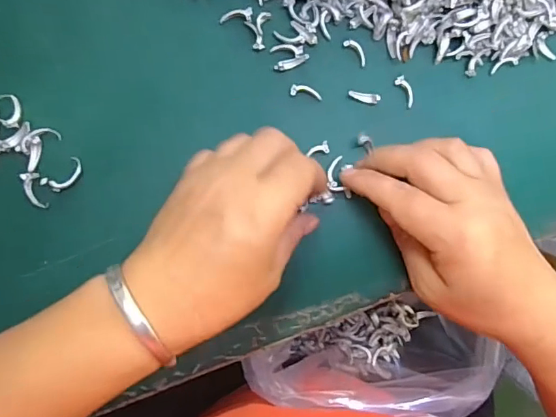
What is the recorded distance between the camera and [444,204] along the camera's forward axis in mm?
243

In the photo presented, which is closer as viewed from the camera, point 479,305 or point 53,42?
point 479,305

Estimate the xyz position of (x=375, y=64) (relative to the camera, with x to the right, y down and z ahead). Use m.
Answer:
(0.064, -0.094, 0.299)

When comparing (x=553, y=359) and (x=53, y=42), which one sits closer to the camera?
(x=553, y=359)

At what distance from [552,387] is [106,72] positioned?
12.45 inches

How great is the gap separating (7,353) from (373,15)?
0.272 m

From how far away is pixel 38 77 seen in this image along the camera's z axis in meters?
0.286

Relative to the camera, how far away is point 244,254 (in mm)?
219

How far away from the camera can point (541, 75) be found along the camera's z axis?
30.4 centimetres

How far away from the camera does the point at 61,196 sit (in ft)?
0.932

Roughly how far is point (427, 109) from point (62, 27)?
23.3 cm

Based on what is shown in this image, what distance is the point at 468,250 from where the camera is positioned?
235 millimetres

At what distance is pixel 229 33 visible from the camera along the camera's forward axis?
0.295m

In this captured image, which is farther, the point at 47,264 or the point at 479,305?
the point at 47,264

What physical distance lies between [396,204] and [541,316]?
0.319ft

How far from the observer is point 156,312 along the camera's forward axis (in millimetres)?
215

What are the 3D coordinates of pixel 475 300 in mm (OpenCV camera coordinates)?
(105, 49, 244)

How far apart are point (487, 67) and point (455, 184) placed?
106 mm

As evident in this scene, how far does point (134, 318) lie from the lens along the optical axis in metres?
0.215

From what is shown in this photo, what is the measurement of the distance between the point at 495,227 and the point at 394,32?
14.0 centimetres

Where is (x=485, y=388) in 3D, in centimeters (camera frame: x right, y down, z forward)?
(13.5, 11.7, 30.1)
